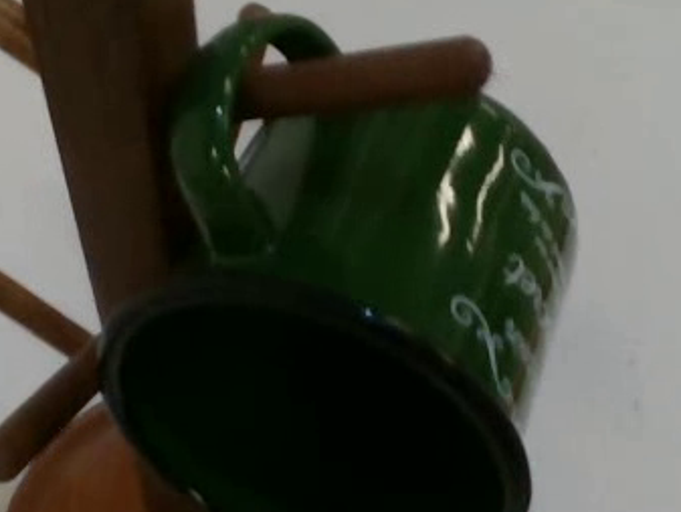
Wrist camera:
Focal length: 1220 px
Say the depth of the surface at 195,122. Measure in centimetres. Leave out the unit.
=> 22.3
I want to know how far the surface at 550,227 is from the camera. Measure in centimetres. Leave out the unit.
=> 25.5
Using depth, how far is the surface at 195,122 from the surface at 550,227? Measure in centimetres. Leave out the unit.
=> 7.9
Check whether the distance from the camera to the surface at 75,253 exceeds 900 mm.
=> no
